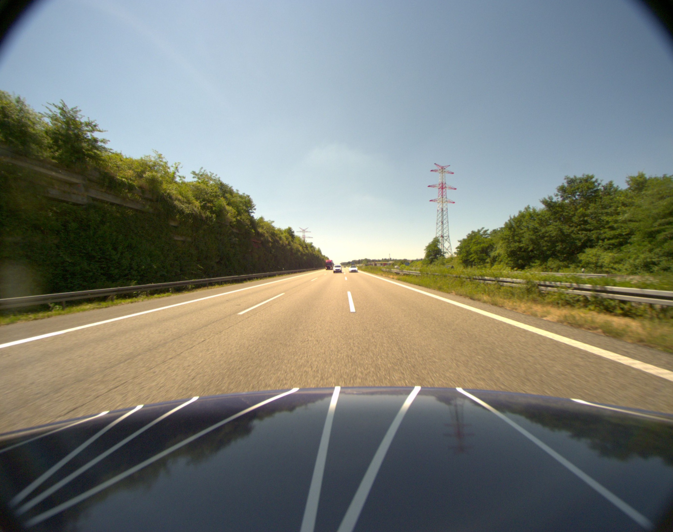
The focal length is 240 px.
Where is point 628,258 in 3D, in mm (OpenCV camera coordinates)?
(29765, -1082, 24176)

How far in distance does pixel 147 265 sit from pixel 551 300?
21559mm

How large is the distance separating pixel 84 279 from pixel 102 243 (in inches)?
104

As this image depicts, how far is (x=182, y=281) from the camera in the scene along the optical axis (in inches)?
743

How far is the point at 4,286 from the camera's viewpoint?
9696 mm

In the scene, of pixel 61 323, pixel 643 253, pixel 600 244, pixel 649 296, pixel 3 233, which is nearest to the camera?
pixel 649 296

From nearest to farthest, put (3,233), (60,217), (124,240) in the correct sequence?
(3,233), (60,217), (124,240)

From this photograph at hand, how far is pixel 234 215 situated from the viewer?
1241 inches

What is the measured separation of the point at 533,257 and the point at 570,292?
1770 inches

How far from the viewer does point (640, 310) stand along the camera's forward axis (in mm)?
5763

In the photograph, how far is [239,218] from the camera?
32885 millimetres

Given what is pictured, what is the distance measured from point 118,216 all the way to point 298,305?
45.7ft

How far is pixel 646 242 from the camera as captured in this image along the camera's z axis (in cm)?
2251

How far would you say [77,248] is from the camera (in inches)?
497

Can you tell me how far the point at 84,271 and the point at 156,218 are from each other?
25.9ft

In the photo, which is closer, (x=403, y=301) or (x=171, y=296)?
(x=403, y=301)

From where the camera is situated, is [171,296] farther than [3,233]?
Yes

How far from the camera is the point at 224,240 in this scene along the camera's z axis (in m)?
28.1

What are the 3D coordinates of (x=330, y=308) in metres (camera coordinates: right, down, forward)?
(-0.29, 1.54, 9.18)

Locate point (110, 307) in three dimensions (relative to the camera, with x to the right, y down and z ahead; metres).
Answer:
(-10.17, 1.76, 10.58)

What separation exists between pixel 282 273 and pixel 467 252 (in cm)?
4396

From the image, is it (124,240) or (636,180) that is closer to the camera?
(124,240)

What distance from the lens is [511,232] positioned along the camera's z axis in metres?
42.7
